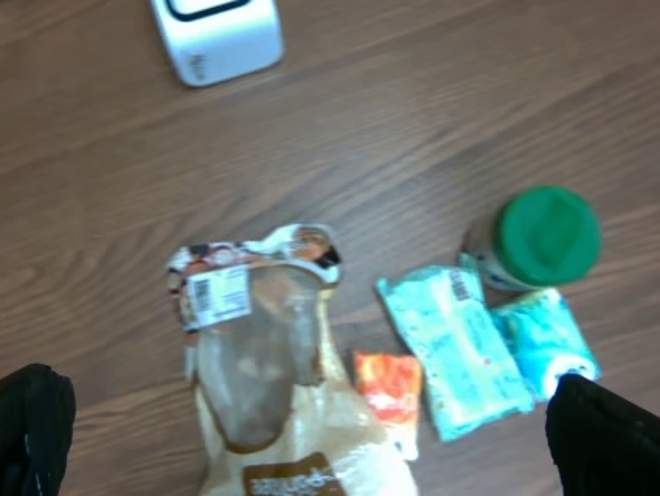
If the two objects switched spots, which would shift left in the camera's view, the orange packet located at column 389, row 373 or the jar?
The jar
Sliding the orange packet located at column 389, row 373 toward the jar? Push it left or right, as the camera sees it?
Right
